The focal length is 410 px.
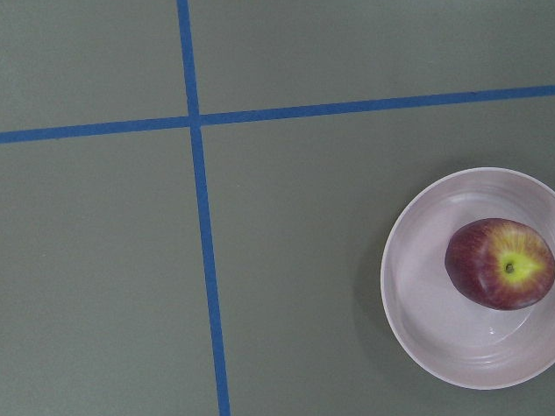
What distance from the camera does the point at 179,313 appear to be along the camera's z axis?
376mm

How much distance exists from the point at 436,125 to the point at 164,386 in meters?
0.354

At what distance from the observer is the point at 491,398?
0.390 m

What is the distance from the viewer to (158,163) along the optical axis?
14.78 inches

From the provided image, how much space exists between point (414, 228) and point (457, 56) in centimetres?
17.1

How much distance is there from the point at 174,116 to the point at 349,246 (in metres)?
0.203

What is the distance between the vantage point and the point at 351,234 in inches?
15.14

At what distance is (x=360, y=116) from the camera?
38.5 centimetres

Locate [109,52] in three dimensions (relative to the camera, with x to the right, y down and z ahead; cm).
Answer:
(-15.4, -14.3, 37.3)

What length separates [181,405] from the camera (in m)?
0.376

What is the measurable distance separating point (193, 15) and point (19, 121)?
186 millimetres

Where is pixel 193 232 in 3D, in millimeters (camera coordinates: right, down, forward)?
(-78, 23, 377)

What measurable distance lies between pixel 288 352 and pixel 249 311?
0.177 ft

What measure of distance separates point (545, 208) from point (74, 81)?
1.479ft

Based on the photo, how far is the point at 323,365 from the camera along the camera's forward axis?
1.257 ft

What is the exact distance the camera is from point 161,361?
375mm

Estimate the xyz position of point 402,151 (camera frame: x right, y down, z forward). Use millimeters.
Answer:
(119, -54, 387)

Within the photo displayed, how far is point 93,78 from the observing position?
0.372m
